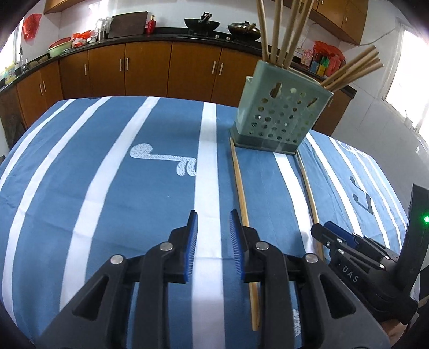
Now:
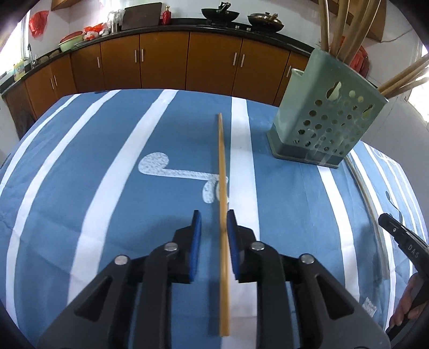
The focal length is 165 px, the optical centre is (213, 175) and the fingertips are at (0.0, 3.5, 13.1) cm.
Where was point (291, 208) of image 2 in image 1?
[247, 180]
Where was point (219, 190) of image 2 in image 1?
[189, 167]
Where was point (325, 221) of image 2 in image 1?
[279, 191]
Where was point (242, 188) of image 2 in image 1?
[206, 166]
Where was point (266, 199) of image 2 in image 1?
[225, 174]
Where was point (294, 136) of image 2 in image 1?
[248, 128]
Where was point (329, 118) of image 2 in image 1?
[277, 112]
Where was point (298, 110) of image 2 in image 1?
[249, 108]
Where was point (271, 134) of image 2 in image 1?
[233, 129]
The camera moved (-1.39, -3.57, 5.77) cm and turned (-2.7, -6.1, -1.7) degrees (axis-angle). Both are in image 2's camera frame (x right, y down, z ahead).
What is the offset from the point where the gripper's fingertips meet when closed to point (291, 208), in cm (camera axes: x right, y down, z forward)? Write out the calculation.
Same point in image 1: (247, 180)
Lens distortion: too large to triangulate
Depth by eye ≈ 15.8 cm
Right of the camera ≈ 8.2 cm
Down from the camera ≈ 3.5 cm
From the fingertips = (right, down, depth) − fingertips = (8.2, 3.5, 15.8) − (0.0, 3.5, 13.1) = (8.2, 0.0, 2.7) cm
Between the fingers? no
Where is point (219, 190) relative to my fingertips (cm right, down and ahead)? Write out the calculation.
Same point in image 1: (189, 167)
Lens distortion: small
Without the rotation = (189, 167) rotated by (2.7, 6.1, 1.7) degrees = (207, 159)
Shift in y = 159 − 190 = -31 px
Pixels from centre = 159 − 175 = -16 px
Depth = (focal length × move down − pixels from centre × move ahead) ÷ shift = (165 × (-3.57) − (-16) × 5.77) ÷ (-31) = (-589.05 − (-92.32)) ÷ (-31) = -496.73 ÷ (-31) = 16.0 cm
Right of the camera = (x − centre x) × depth ÷ focal length = (219 − 213) × 16.0 ÷ 165 = 0.6 cm
Down from the camera = (y − centre y) × depth ÷ focal length = (190 − 175) × 16.0 ÷ 165 = 1.5 cm
From the fingertips = (right, down, depth) − fingertips = (0.6, 1.5, 16.0) − (0.0, 3.5, 13.1) = (0.6, -2.0, 2.9) cm
Between the fingers? no
